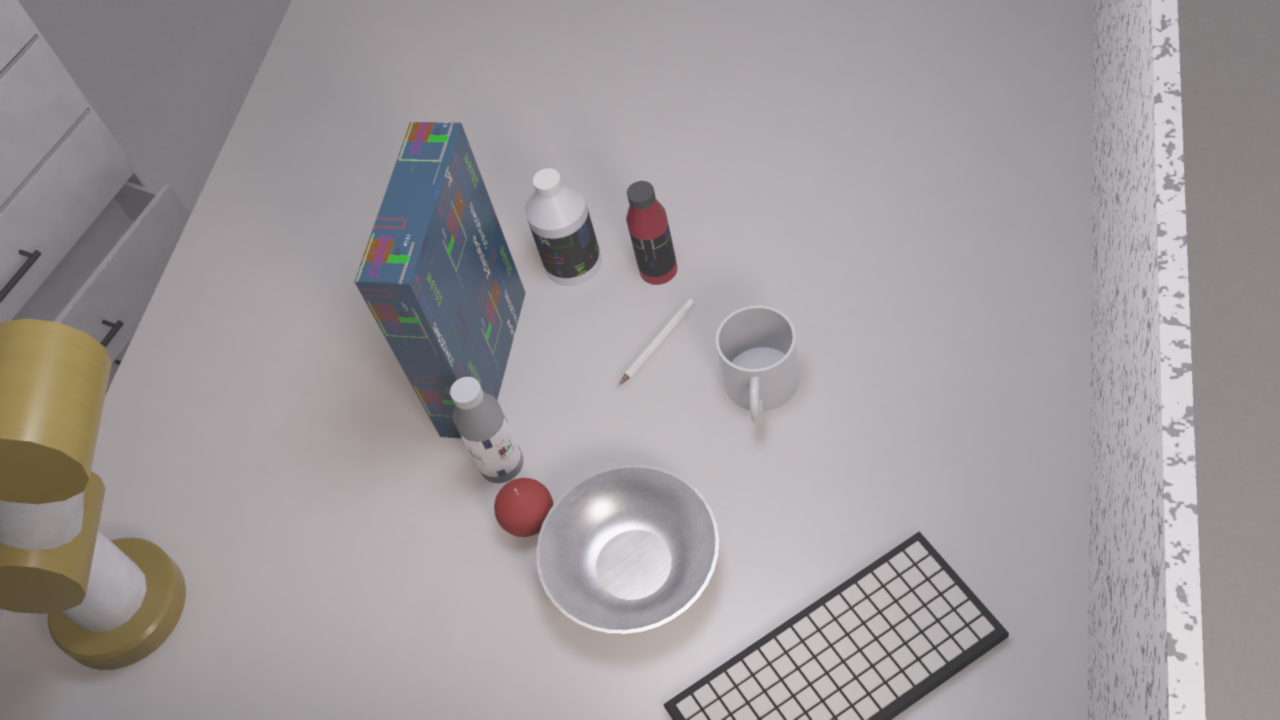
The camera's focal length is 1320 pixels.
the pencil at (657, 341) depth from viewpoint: 1.47 m
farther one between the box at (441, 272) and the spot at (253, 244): The spot at (253, 244)
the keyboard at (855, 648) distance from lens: 1.23 m
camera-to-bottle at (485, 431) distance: 1.32 m
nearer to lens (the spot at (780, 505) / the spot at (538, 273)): The spot at (780, 505)
